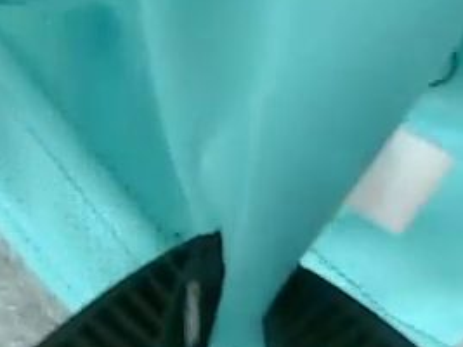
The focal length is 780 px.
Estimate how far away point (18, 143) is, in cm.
16.1
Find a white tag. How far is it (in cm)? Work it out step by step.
Location: (411, 165)
Edge pixels: (373, 221), (428, 141)
Size in the image = sqrt((428 - 373)^2 + (221 - 141)^2) = 97 px
Actual size ≈ 2.2 cm
Depth = focal length * actual size / size in the image = 780 * 2.2 / 97 = 17.7 cm
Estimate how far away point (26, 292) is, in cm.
19.8
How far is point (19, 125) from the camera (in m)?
0.16
